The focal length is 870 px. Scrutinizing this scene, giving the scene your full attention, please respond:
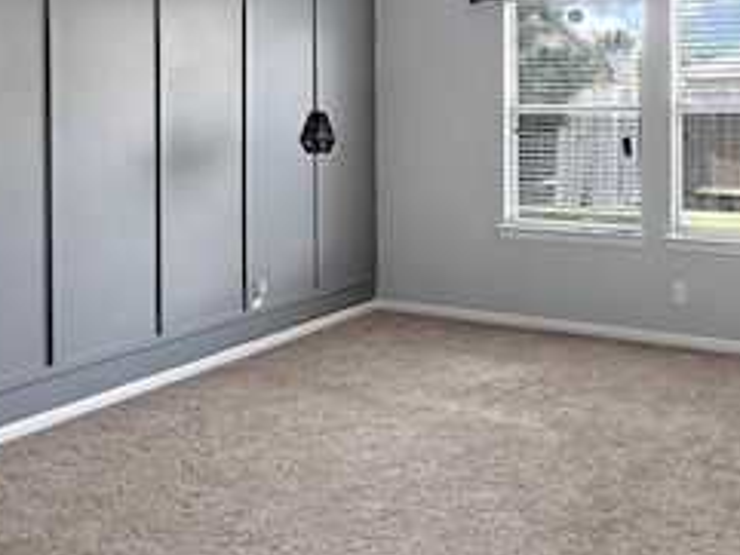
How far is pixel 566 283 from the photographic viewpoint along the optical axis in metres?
5.41

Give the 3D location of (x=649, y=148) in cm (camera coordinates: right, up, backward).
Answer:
(167, 77, -497)

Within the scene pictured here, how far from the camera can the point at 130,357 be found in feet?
15.0

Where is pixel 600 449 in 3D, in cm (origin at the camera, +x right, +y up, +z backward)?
(95, -68, -357)

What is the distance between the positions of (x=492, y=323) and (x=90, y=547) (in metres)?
3.20

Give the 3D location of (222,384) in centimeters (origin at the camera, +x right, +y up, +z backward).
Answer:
(-70, -51, -466)

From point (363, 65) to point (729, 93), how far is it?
2.44 metres

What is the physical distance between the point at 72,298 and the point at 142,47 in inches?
49.2

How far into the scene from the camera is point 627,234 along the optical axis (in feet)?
16.8

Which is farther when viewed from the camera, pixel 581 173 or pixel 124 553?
pixel 581 173

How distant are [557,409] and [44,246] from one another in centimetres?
240

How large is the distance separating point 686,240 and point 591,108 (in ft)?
3.28

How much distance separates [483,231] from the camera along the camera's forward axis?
5.67 meters

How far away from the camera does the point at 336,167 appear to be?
5.76 m

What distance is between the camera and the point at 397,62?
585 centimetres

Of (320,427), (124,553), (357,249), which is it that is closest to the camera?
(124,553)

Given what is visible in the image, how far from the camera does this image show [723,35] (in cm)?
463

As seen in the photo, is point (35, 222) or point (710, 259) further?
point (710, 259)

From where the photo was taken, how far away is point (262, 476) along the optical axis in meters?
3.49

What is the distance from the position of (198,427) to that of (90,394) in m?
0.67

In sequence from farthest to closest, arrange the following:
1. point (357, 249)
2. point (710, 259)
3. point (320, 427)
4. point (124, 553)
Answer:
1. point (357, 249)
2. point (710, 259)
3. point (320, 427)
4. point (124, 553)

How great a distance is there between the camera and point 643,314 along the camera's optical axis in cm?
513

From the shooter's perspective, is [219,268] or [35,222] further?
[219,268]
